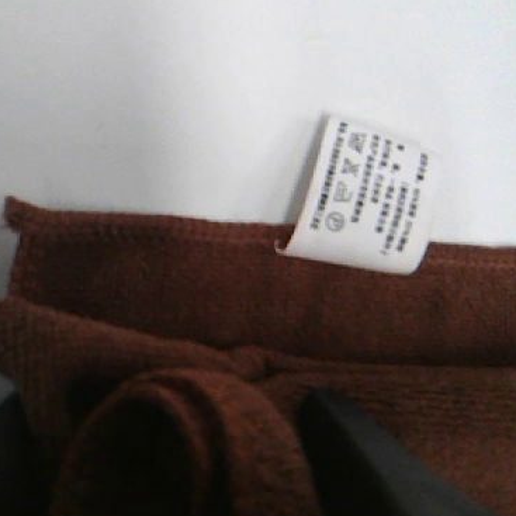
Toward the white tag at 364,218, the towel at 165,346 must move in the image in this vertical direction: up.
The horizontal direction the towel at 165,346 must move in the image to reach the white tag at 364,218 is right.
